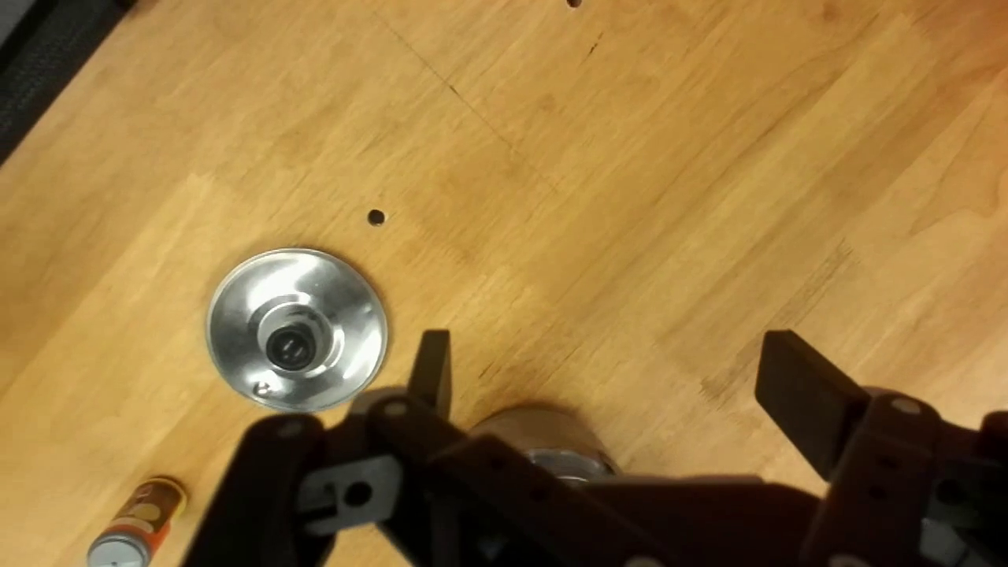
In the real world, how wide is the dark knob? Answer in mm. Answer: 24 millimetres.
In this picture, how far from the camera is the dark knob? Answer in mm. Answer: 300 millimetres.
